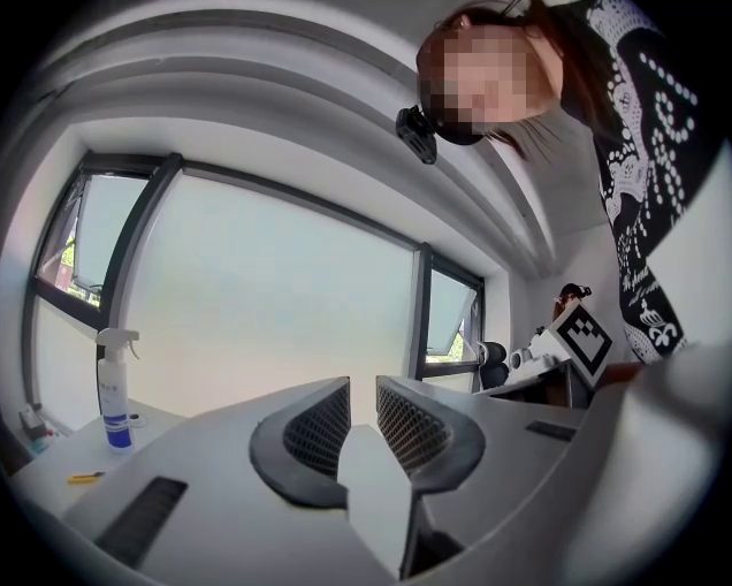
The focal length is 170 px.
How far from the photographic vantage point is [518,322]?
1.348 metres

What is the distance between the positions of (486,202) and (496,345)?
0.929 metres

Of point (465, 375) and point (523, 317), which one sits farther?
point (523, 317)

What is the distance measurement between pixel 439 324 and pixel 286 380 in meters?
1.232

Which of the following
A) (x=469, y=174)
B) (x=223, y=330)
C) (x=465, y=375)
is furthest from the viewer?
(x=465, y=375)

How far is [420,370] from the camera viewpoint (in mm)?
977

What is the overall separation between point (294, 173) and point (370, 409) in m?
1.356

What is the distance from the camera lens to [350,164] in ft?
2.114

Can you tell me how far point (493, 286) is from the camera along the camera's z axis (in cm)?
142.3

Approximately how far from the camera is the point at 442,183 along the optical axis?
87.2 cm

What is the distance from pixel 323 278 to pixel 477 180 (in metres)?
1.004

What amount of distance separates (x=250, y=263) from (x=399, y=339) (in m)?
0.935

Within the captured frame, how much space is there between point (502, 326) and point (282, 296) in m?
1.679

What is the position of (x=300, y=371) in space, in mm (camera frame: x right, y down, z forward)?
(-318, 385, 780)

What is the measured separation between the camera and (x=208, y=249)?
621 mm

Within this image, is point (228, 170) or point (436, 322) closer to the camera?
point (228, 170)

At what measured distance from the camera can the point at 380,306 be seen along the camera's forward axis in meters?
1.024

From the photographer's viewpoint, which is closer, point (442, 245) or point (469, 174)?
point (469, 174)

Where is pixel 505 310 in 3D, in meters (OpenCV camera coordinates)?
(1.220, 0.150, 1.279)

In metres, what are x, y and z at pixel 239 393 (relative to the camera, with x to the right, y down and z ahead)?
(-0.579, 0.462, 0.629)

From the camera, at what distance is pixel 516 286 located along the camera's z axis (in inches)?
54.08

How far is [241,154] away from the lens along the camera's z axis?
1.938ft

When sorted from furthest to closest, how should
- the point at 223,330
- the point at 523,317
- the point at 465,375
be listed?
the point at 523,317 → the point at 465,375 → the point at 223,330
